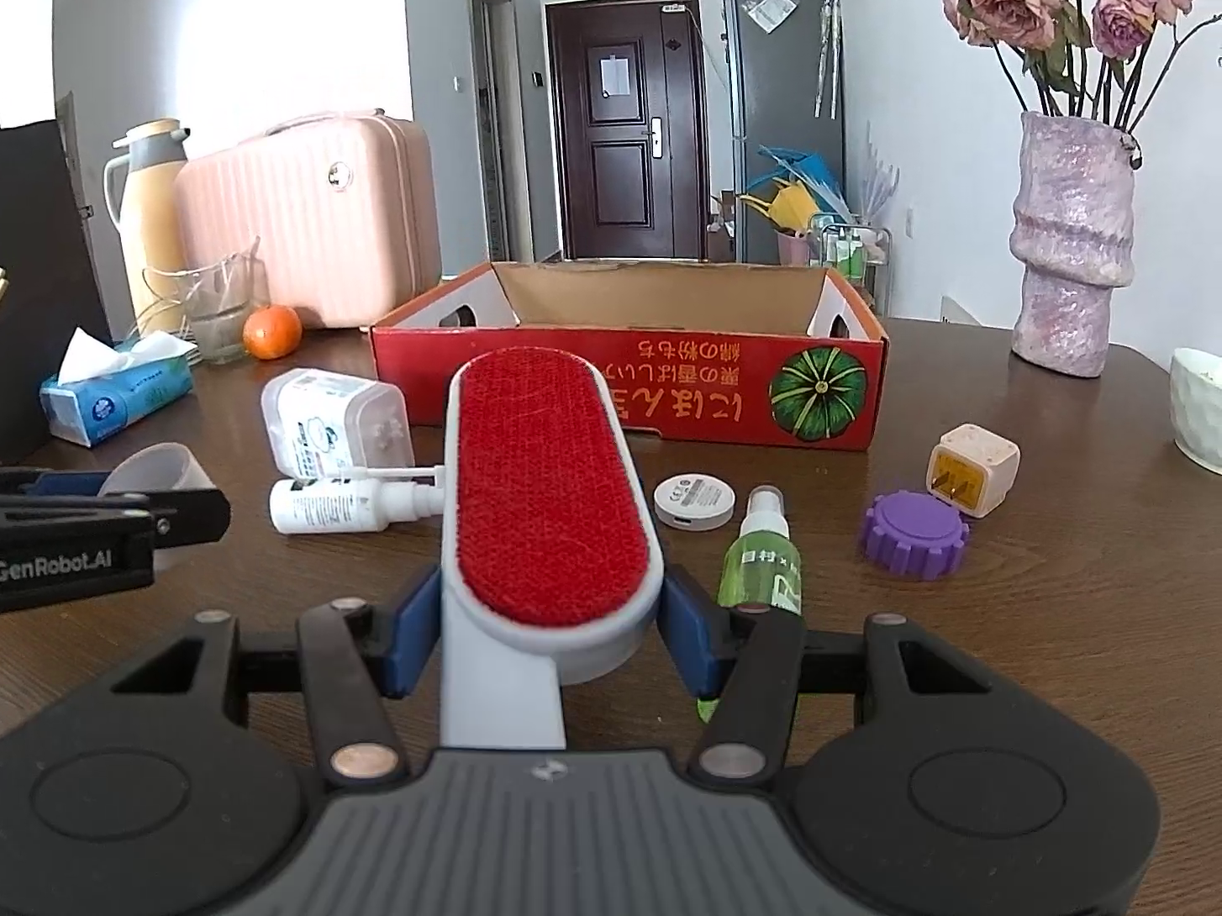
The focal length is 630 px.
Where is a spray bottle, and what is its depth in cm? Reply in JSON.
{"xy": [349, 500], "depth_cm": 29.9}
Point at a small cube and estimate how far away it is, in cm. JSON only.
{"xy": [975, 466], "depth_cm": 26.8}
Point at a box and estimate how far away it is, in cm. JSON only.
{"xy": [624, 375], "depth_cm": 36.8}
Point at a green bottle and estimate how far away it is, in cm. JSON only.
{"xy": [763, 564], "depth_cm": 22.2}
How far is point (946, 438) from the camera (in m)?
0.29
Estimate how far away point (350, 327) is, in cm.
66.9
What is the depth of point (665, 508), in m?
0.30
